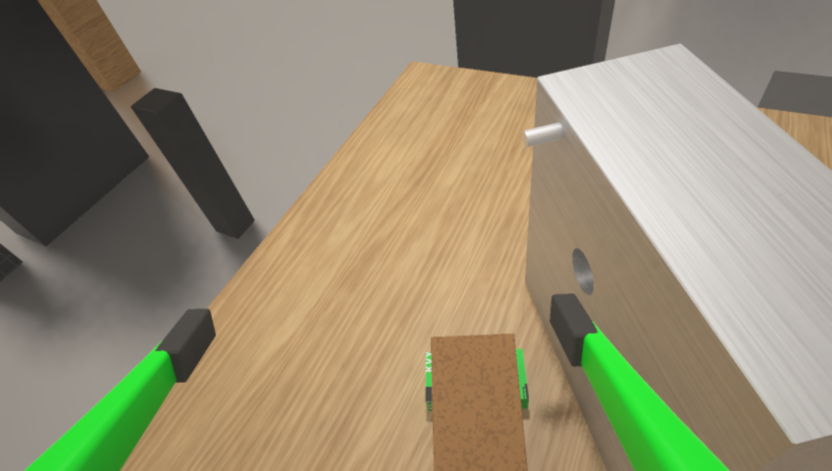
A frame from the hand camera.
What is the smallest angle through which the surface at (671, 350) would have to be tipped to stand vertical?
0°
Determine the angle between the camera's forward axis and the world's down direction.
41°
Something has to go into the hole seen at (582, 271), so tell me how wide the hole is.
23 mm
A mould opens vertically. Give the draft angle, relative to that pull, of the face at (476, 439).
75°
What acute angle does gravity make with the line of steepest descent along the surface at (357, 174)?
90°
